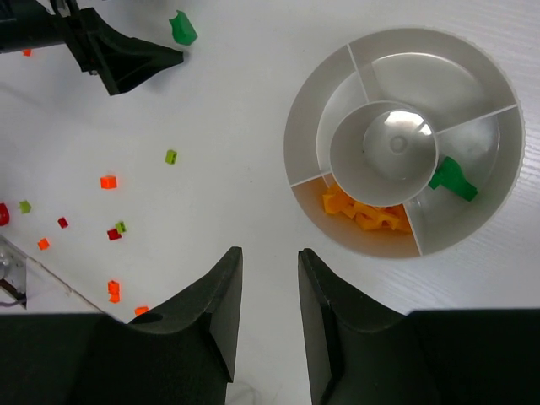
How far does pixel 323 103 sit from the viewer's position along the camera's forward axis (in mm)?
280

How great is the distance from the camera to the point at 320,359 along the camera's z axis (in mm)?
75

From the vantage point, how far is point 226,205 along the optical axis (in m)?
0.395

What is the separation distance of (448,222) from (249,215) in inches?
8.22

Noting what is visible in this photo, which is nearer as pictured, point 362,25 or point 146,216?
point 362,25

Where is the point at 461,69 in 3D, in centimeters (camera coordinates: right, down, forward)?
(14.2, -10.4, 25.0)

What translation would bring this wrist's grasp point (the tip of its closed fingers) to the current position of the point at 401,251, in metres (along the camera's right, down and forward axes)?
(0.090, 0.010, 0.083)

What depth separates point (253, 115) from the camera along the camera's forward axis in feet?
1.157

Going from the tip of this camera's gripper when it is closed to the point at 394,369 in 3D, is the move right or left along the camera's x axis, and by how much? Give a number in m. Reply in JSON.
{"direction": "right", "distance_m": 0.017}

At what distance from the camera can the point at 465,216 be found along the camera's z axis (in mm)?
238

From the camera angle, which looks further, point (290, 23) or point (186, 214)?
point (186, 214)

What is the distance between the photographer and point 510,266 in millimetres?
279

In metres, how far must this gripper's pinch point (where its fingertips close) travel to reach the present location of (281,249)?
0.229

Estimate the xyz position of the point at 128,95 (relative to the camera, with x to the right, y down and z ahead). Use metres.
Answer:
(-0.189, -0.142, 0.423)

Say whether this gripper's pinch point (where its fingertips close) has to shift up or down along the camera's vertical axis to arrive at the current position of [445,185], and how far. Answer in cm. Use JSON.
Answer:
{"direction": "up", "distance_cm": 3.8}

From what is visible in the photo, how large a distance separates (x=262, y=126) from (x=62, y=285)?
496mm

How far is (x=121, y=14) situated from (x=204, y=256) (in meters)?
0.314

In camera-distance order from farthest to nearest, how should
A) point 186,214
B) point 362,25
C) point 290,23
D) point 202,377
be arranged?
1. point 186,214
2. point 290,23
3. point 362,25
4. point 202,377

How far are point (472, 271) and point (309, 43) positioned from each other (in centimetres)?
25.6

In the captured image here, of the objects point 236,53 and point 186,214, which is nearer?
point 236,53

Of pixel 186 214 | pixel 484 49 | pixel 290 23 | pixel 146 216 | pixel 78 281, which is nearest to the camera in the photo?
pixel 484 49

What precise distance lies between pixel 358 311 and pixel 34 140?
0.630 m

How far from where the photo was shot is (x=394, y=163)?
0.924 ft

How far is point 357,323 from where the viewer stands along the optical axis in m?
0.068

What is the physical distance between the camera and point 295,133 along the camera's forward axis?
0.833 feet

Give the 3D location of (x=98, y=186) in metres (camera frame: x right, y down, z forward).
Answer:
(-0.265, -0.029, 0.491)

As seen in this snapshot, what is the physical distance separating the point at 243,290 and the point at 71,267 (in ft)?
1.158
